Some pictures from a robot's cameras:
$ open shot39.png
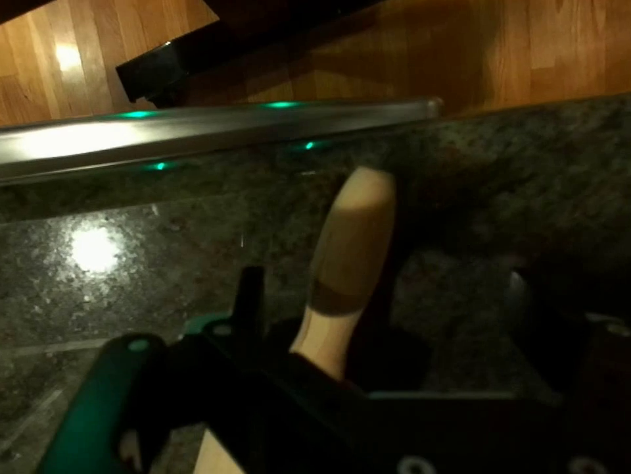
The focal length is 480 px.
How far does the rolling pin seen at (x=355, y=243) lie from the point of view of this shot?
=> around 6.7 inches
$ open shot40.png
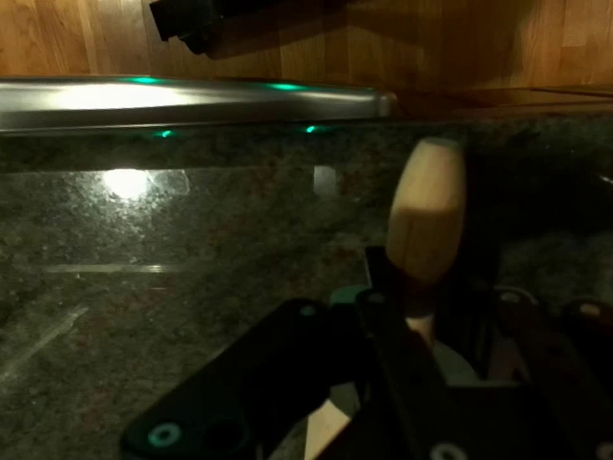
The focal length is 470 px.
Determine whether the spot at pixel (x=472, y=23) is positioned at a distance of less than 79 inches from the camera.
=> yes
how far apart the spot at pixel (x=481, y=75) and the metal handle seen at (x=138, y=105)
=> around 38.5 inches
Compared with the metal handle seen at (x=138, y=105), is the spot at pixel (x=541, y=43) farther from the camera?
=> yes
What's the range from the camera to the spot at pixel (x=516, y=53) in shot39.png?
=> around 42.3 inches
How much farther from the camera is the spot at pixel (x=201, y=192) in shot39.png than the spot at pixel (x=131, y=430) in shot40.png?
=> 4.5 inches
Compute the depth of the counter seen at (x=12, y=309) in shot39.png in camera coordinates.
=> around 8.2 inches
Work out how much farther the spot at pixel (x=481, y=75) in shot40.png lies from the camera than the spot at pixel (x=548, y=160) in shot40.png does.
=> around 33.7 inches
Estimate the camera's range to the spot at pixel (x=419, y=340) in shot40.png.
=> around 3.9 inches
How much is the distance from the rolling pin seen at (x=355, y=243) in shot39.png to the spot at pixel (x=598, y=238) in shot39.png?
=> around 4.0 inches
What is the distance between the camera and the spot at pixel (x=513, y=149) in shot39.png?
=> around 7.5 inches
